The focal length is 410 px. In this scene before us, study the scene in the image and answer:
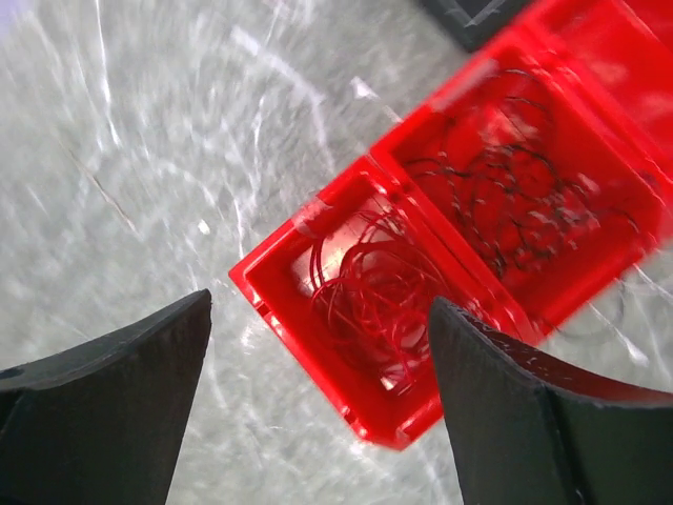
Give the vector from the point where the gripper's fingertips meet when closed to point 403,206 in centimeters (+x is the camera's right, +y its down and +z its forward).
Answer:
(4.9, -4.8, 10.9)

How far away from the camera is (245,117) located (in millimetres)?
351

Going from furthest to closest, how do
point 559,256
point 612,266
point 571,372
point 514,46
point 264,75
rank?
point 264,75
point 559,256
point 612,266
point 514,46
point 571,372

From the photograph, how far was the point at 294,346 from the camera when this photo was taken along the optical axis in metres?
0.267

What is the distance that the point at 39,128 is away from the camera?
1.226 ft

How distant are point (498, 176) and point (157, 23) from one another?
12.67 inches

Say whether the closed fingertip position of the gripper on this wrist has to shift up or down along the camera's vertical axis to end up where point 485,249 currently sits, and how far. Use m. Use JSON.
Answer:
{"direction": "up", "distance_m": 0.022}

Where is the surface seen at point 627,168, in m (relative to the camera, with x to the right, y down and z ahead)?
(0.176, -0.052, 0.245)

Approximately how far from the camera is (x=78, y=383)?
74 mm

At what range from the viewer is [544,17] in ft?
0.823

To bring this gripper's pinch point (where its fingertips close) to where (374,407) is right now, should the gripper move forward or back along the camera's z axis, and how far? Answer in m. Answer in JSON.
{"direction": "forward", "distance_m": 0.143}

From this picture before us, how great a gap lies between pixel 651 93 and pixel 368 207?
0.232 metres

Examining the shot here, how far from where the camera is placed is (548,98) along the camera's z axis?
25.9cm

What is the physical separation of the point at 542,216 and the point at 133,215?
0.343m

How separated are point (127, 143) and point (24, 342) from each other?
20.8 cm

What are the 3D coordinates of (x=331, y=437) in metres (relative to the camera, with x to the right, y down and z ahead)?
(-0.003, 0.152, 0.344)

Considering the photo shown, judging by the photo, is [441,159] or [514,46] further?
[441,159]

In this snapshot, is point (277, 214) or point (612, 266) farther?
point (277, 214)

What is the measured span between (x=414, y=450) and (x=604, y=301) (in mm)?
192

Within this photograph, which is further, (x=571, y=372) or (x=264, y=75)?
(x=264, y=75)

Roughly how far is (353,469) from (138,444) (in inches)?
11.30

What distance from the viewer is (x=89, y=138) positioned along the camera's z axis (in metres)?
0.368

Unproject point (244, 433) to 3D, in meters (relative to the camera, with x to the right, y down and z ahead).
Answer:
(-0.078, 0.154, 0.353)

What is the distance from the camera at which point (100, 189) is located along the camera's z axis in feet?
1.204

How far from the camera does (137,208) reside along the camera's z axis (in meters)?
0.363

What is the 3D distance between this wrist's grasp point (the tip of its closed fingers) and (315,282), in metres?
0.187

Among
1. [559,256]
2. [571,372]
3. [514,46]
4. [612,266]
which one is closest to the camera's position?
[571,372]
